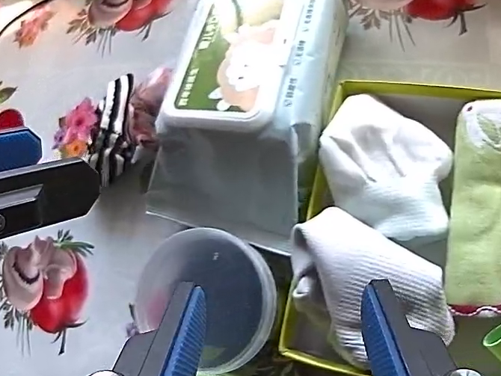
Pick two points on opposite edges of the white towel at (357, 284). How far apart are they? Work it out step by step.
Real span ≈ 6.5 cm
Edge pixels: (295, 302), (431, 263)
Apparent span = √((431 - 295)² + (302 - 263)²) = 141 px
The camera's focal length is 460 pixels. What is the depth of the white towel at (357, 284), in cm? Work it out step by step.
Depth = focal length · real span / apparent span = 460 · 6.5 / 141 = 21.2 cm
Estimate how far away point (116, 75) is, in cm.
35.5
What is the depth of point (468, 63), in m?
0.274
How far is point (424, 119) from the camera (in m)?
0.249
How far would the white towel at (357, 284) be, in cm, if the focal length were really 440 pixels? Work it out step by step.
Depth = focal length · real span / apparent span = 440 · 6.5 / 141 = 20.3 cm
